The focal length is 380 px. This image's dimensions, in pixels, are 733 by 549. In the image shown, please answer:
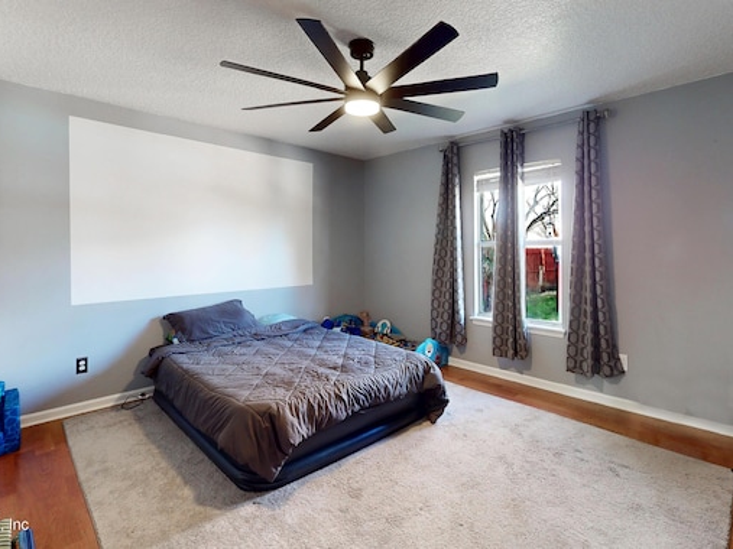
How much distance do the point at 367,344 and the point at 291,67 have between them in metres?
2.27

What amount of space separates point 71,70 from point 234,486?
298 centimetres

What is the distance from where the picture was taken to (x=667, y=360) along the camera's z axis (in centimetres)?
312

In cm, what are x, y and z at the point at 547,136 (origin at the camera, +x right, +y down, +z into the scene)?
(172, -132, 369)

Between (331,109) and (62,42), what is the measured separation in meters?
1.92

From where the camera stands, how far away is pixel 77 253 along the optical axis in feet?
9.88

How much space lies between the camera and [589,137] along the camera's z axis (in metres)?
3.36

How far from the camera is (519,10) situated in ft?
6.71

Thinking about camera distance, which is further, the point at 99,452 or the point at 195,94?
the point at 195,94

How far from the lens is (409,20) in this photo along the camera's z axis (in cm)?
210

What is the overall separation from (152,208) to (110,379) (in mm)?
1553

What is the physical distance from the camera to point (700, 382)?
298 centimetres

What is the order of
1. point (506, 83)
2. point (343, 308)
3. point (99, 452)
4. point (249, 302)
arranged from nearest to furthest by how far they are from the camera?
point (99, 452), point (506, 83), point (249, 302), point (343, 308)

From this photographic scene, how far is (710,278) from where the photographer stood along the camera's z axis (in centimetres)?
293

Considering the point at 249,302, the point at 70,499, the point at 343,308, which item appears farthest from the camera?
the point at 343,308

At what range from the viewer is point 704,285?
2.95m

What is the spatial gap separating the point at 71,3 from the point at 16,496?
8.72ft

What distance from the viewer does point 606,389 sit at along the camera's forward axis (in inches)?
134

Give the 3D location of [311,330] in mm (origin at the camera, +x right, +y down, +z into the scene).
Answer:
(-585, 586, 3947)

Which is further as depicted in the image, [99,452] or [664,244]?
[664,244]

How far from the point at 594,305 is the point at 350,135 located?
290 cm

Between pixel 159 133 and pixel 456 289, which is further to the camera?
pixel 456 289

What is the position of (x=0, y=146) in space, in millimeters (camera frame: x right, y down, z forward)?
(-2710, -945, 2685)
